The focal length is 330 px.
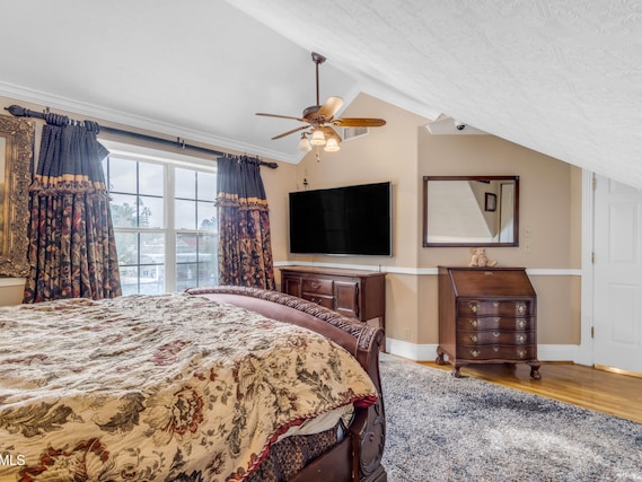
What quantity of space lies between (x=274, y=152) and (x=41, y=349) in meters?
3.56

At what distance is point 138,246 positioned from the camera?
331 centimetres

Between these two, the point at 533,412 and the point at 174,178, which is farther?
the point at 174,178

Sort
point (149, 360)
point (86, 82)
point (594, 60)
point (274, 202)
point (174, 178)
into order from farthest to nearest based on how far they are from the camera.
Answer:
1. point (274, 202)
2. point (174, 178)
3. point (86, 82)
4. point (149, 360)
5. point (594, 60)

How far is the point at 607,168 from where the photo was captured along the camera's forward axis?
2179 mm

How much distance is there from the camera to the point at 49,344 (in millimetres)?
1290

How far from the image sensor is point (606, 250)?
130 inches

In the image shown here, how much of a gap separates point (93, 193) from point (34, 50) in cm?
108

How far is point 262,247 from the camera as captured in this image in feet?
13.3

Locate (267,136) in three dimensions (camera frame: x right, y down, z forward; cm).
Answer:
(-67, -131, 413)

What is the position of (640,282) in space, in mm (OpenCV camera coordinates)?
(2879, 377, 3144)

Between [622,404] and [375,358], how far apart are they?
2.43m

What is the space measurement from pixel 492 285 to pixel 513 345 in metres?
0.56

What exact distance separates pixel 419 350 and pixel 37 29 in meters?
4.21

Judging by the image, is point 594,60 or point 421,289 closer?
point 594,60

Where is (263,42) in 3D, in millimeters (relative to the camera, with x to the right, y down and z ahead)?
(-528, -1801, 2988)

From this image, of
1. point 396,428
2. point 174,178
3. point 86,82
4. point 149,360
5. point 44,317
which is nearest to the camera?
point 149,360

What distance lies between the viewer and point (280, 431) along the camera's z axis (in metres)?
1.01

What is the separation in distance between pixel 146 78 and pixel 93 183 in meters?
1.03

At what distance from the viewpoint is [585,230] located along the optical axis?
3.38 m

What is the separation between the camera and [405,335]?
365 cm

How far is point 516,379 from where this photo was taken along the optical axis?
3.03 metres

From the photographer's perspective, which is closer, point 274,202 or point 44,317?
point 44,317
